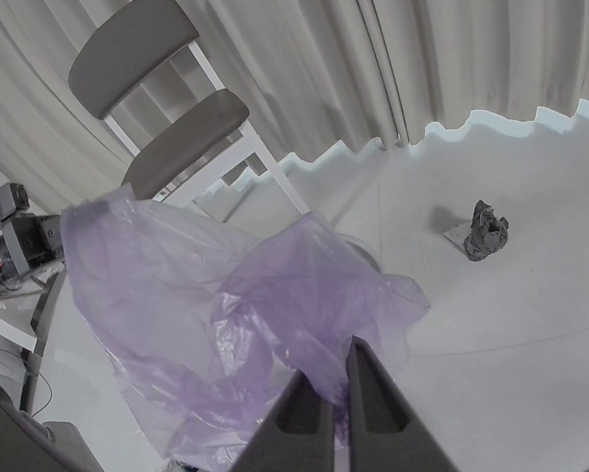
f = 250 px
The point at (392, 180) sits 0.73 metres from the camera.
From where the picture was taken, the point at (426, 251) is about 0.56 metres away.
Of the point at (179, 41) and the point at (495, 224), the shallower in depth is the point at (495, 224).
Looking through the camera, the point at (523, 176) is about 0.49 metres away.
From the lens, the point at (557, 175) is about 0.43 metres away.
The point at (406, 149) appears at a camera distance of 0.77 metres.
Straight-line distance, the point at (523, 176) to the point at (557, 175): 0.11 metres.
